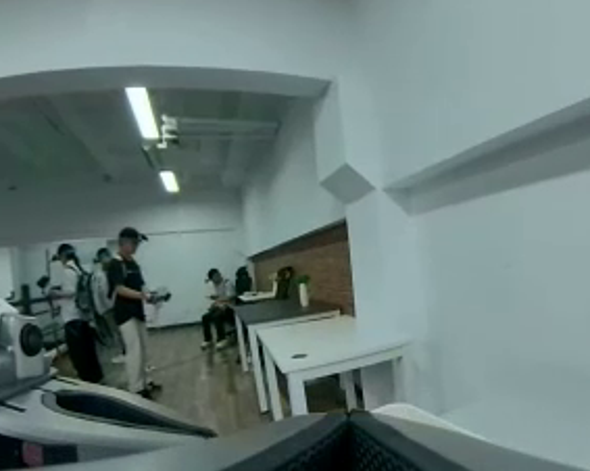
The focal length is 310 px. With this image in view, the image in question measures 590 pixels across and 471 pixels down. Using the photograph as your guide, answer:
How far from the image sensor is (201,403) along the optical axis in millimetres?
2437

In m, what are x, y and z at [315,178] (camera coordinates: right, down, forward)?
(0.162, -0.467, 2.546)

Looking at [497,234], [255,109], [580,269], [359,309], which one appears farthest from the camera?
[255,109]

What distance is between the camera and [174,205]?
19.205 feet

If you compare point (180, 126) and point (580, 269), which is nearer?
point (580, 269)

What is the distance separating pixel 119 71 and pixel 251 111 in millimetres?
2333

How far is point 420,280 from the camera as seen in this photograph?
1.495m

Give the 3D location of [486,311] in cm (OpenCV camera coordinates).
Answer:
(75.0, 30.1, 107.5)

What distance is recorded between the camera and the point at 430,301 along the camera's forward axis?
141.4 cm

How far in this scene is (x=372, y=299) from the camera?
1624 mm

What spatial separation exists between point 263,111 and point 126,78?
2.259m

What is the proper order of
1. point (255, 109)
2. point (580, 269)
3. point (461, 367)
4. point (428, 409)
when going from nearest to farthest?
1. point (580, 269)
2. point (461, 367)
3. point (428, 409)
4. point (255, 109)

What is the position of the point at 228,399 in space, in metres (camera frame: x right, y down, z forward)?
(-0.592, 1.355, 2.474)

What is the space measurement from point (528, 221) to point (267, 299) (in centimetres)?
320.1

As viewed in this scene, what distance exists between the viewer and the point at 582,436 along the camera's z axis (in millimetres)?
372

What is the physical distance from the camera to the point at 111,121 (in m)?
3.719

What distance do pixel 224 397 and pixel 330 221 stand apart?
5.702ft

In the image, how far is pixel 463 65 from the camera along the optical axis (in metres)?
0.970

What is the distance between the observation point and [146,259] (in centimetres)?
568.0

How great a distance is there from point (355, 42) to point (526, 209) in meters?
1.416

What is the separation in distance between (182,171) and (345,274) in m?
4.086

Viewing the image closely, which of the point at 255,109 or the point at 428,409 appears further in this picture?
the point at 255,109

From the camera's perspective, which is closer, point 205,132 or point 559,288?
point 559,288
